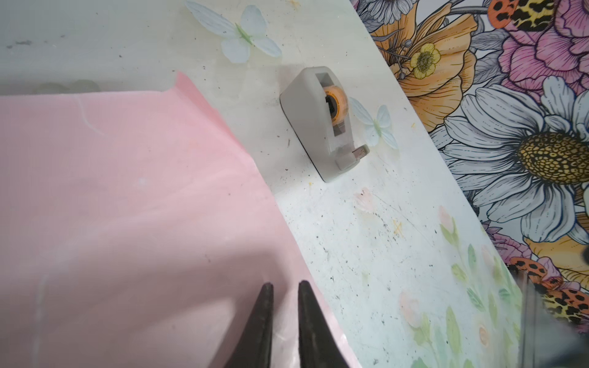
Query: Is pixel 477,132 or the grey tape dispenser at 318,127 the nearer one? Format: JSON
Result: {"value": "grey tape dispenser at 318,127"}
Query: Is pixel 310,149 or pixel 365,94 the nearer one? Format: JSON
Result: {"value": "pixel 310,149"}
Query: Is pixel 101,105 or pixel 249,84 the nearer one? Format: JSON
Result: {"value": "pixel 101,105"}
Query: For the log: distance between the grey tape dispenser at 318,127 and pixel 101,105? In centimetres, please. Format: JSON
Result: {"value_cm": 17.9}
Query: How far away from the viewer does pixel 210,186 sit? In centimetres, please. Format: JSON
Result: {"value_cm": 10.2}
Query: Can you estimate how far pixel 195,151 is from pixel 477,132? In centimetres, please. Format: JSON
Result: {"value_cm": 57.0}
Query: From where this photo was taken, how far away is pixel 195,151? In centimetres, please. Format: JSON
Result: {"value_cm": 10.5}
